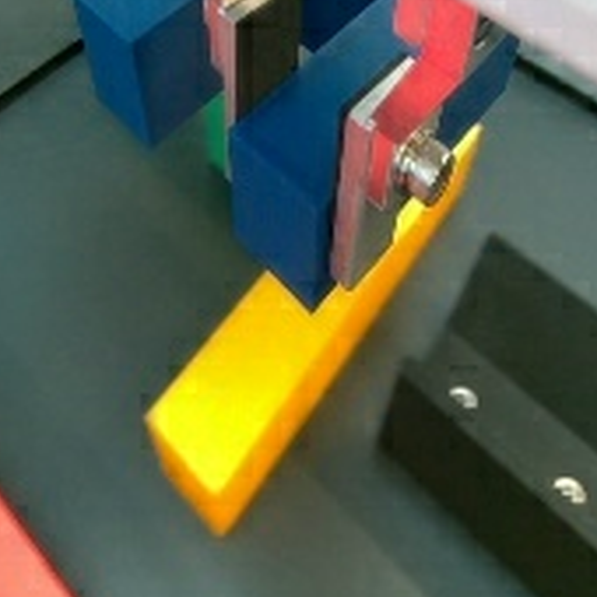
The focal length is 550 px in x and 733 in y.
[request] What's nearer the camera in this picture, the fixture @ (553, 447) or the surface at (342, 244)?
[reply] the surface at (342, 244)
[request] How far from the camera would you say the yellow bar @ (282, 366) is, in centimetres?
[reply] About 22.0 centimetres from the camera.
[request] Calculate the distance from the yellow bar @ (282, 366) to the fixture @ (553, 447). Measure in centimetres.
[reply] About 12.4 centimetres apart.
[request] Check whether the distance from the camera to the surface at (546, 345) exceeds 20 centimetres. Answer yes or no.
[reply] Yes.
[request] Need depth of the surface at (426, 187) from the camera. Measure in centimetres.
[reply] Roughly 11.6 centimetres.
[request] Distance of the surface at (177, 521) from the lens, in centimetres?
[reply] Roughly 22.6 centimetres from the viewpoint.
